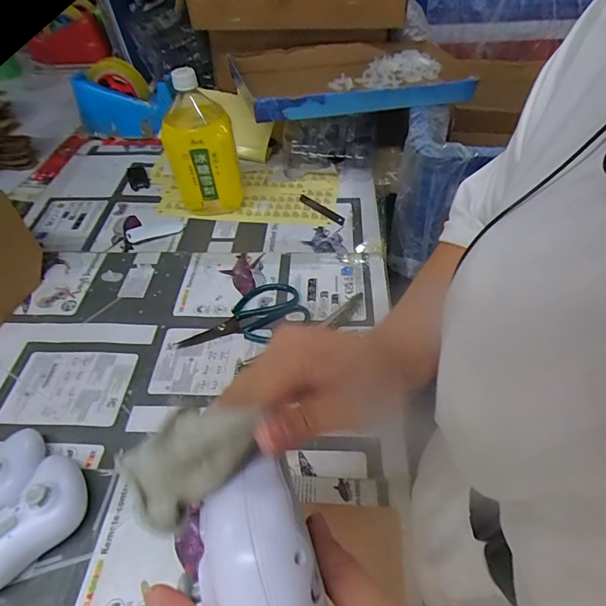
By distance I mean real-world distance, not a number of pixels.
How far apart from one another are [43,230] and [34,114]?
49.5cm

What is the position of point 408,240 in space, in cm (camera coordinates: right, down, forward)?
(17.7, -10.5, 68.5)

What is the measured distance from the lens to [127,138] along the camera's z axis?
81.7 cm

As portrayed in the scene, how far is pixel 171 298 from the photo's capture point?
0.54m

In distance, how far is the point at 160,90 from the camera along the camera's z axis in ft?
2.57

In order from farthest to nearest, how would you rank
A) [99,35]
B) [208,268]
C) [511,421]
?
[99,35] → [208,268] → [511,421]

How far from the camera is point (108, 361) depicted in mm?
477

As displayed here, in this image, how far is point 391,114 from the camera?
657 mm

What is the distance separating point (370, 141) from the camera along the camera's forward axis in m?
0.66

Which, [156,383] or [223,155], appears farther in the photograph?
[223,155]

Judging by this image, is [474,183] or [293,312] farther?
[293,312]

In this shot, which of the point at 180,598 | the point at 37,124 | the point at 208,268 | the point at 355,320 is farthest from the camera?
the point at 37,124

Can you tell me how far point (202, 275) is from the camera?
56.4 cm

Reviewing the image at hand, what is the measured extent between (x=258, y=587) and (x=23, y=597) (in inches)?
12.44

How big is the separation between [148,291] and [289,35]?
20.94 inches

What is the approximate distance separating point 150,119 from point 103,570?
2.450 ft

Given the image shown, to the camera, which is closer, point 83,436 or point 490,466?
point 490,466

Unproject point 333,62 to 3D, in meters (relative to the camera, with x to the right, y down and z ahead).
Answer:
(0.055, -0.438, 0.742)

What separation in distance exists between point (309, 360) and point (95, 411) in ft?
1.14

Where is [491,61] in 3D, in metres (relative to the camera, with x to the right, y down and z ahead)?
(0.531, -0.680, 1.149)

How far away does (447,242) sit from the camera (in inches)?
12.96

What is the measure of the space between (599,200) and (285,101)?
505mm

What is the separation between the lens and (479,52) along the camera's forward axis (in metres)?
1.15
